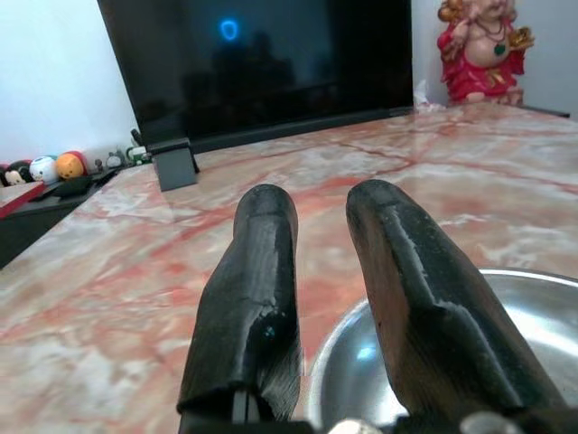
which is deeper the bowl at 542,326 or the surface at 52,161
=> surface at 52,161
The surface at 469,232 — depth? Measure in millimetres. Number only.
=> 348
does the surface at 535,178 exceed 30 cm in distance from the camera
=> Yes.
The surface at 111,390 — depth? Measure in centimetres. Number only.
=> 24.4
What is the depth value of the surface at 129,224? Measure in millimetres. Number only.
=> 516
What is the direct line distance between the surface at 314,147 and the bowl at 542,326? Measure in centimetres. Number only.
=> 55.9
